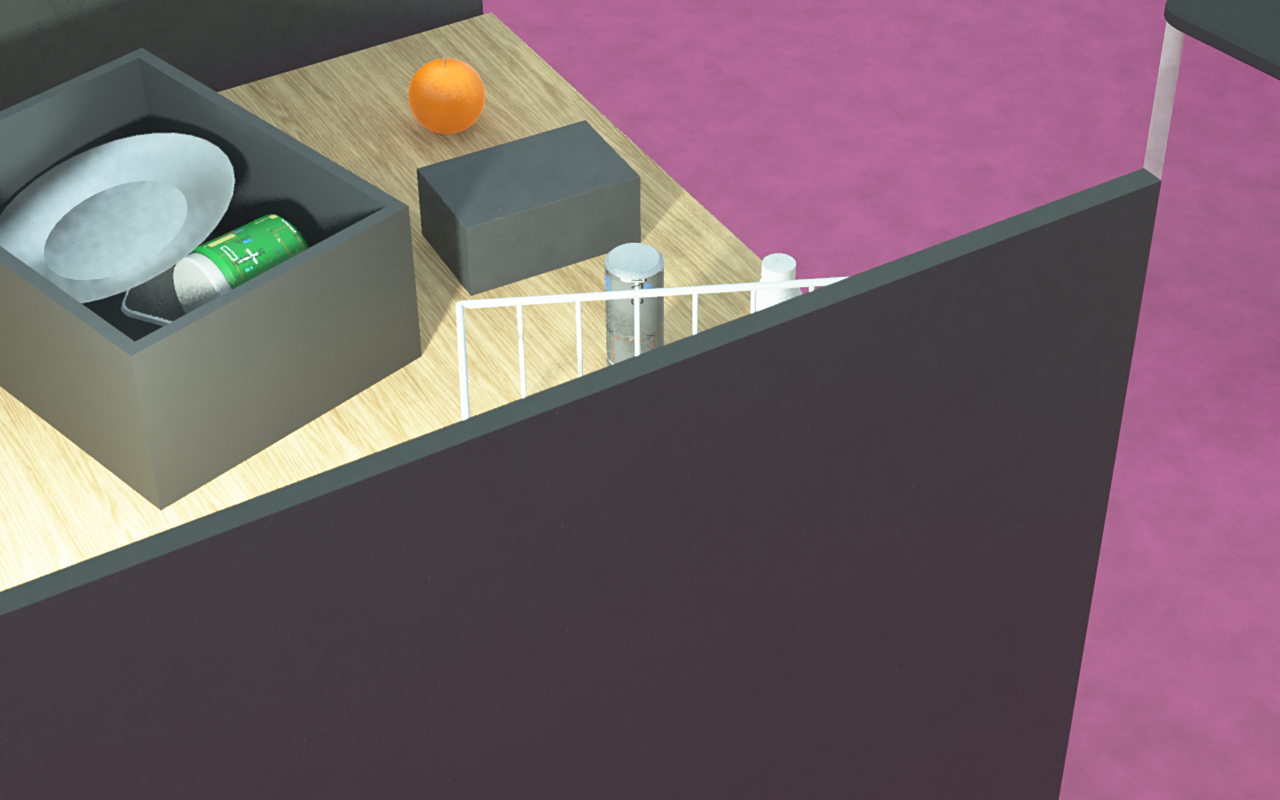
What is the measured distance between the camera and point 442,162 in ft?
7.26

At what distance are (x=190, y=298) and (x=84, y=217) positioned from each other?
0.17m

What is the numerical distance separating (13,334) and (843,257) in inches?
68.17

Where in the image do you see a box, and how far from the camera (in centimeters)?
[529, 206], 215.2 centimeters

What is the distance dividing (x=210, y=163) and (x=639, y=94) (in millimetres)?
1815

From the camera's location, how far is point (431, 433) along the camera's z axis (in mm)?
1431

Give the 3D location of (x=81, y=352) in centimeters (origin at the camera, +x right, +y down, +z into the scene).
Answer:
(-47.3, -4.0, 190.0)

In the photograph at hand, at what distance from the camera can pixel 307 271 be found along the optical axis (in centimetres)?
193.9

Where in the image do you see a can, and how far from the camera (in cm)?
[620, 313], 200.4 cm

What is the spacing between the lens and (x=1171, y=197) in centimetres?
359.9

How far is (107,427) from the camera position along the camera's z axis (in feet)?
6.35

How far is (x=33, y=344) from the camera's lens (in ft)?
6.46

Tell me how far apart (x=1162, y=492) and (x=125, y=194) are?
1.54 metres

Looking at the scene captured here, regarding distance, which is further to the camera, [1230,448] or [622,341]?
[1230,448]

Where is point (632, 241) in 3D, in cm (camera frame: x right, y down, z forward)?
(-0.7, -15.8, 223.5)

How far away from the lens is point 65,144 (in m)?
2.18

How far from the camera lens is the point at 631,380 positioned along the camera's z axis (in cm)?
147.3

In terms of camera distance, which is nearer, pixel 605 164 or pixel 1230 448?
pixel 605 164

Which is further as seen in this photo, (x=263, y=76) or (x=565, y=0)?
(x=565, y=0)
